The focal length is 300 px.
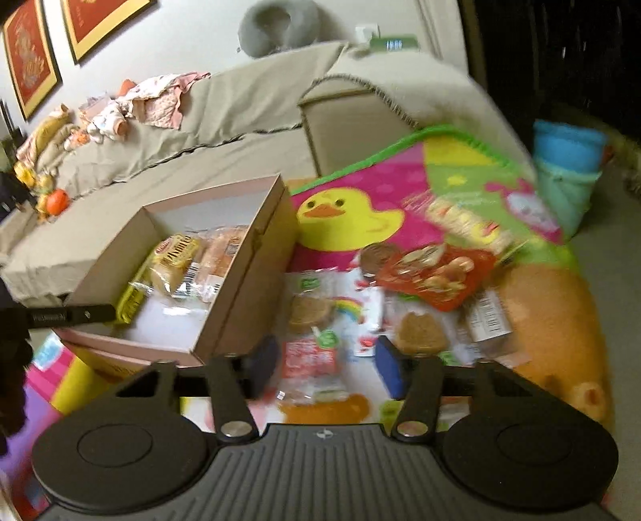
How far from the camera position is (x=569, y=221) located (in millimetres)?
841

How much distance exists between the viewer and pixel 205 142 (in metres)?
1.012

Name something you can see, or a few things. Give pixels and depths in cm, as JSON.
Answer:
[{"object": "cracker pack", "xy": [465, 221], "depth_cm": 23.8}, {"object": "rainbow-printed pouch", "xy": [357, 317], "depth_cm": 21.7}, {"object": "red nut packet", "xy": [437, 281], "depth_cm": 19.1}, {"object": "red-and-green wrapped snack", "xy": [311, 357], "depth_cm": 18.9}]

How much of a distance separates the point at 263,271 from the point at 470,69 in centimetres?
67.2

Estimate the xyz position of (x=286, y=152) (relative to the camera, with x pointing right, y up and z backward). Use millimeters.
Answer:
(-97, 297, -713)

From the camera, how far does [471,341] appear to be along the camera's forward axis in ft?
0.561

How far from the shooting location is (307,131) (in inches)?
15.08

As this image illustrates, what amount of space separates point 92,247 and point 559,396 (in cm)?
100.9

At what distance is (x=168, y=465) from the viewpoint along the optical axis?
41 millimetres

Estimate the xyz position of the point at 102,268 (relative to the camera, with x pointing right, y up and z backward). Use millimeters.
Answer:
(-237, 2, -254)

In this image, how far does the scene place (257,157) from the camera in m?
0.737

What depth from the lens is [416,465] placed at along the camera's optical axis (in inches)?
1.77

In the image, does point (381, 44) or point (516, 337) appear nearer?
point (516, 337)

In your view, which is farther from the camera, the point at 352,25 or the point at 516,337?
the point at 352,25

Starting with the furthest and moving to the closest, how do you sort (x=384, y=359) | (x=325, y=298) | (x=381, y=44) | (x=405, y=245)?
(x=381, y=44), (x=405, y=245), (x=325, y=298), (x=384, y=359)

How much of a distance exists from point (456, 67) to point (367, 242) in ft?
1.918

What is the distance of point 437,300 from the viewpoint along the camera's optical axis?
17.7cm

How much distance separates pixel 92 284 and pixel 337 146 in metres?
0.347
